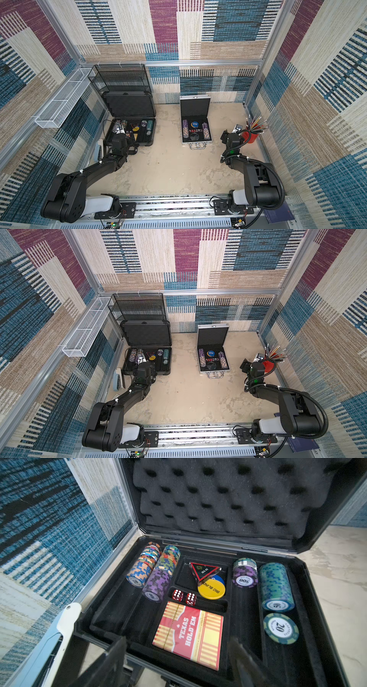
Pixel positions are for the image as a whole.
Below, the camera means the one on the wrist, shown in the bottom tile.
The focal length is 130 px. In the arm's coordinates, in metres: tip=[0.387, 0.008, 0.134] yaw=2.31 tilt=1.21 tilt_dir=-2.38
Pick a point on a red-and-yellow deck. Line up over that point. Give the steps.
Red-and-yellow deck: pixel (190, 636)
Spot straight below the gripper: (183, 661)
Offset right in the picture ≈ 0.011 m
Offset up in the picture ≈ 0.030 m
Picture right, in the arm's axes = (cos(yaw), sin(yaw)) = (cos(2.31), sin(2.31)) = (-0.674, 0.739)
Picture up, in the arm's axes = (-sin(yaw), cos(yaw)) = (-0.739, -0.674)
Move = offset right × picture right + offset up × picture up = 0.011 × (-0.674, 0.739) + 0.030 × (-0.739, -0.674) = (-0.030, -0.012) m
New position = tip + move = (0.387, 0.008) + (-0.030, -0.012) = (0.357, -0.004) m
Length of the move = √((-0.030)² + (-0.012)²) = 0.032 m
Lined up before the move (within 0.02 m)? 0.032 ≥ 0.02, so no
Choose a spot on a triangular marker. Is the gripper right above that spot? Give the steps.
Triangular marker: pixel (204, 571)
Spot straight below the gripper: (183, 661)
Offset right in the picture ≈ 0.045 m
Offset up in the picture ≈ 0.138 m
Picture right, in the arm's axes = (cos(yaw), sin(yaw)) = (cos(2.31), sin(2.31)) = (-0.674, 0.739)
Picture up, in the arm's axes = (-sin(yaw), cos(yaw)) = (-0.739, -0.674)
Move = offset right × picture right + offset up × picture up = 0.045 × (-0.674, 0.739) + 0.138 × (-0.739, -0.674) = (-0.132, -0.060) m
New position = tip + move = (0.387, 0.008) + (-0.132, -0.060) = (0.255, -0.052) m
Length of the move = √((-0.132)² + (-0.060)²) = 0.145 m
Lined up (within 0.02 m)? 0.145 ≥ 0.02, so no
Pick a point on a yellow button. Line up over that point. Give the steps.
Yellow button: pixel (211, 588)
Spot straight below the gripper: (183, 661)
Offset right in the picture ≈ 0.051 m
Offset up in the picture ≈ 0.099 m
Picture right, in the arm's axes = (cos(yaw), sin(yaw)) = (cos(2.31), sin(2.31)) = (-0.674, 0.739)
Picture up, in the arm's axes = (-sin(yaw), cos(yaw)) = (-0.739, -0.674)
Move = offset right × picture right + offset up × picture up = 0.051 × (-0.674, 0.739) + 0.099 × (-0.739, -0.674) = (-0.108, -0.029) m
New position = tip + move = (0.387, 0.008) + (-0.108, -0.029) = (0.279, -0.021) m
Length of the move = √((-0.108)² + (-0.029)²) = 0.112 m
Lined up before the move (within 0.02 m)? 0.112 ≥ 0.02, so no
